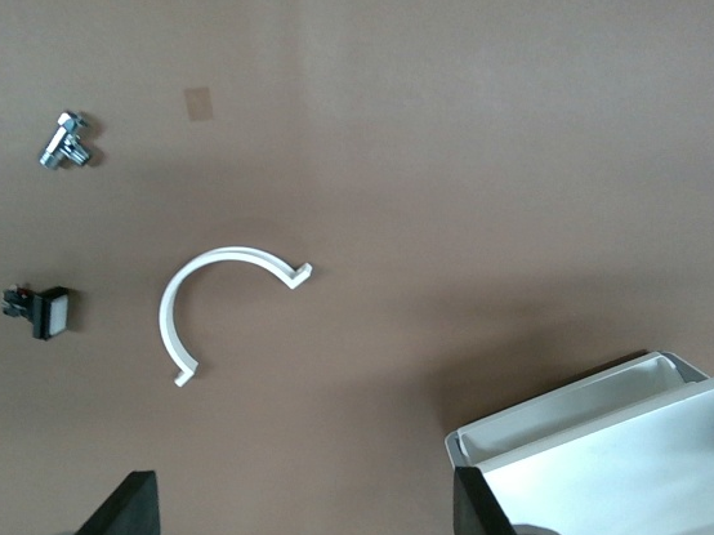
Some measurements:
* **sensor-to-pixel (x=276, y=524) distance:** 630mm
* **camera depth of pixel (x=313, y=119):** 491mm
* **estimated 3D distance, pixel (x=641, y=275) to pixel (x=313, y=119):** 394mm
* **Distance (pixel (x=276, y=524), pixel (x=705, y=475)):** 480mm
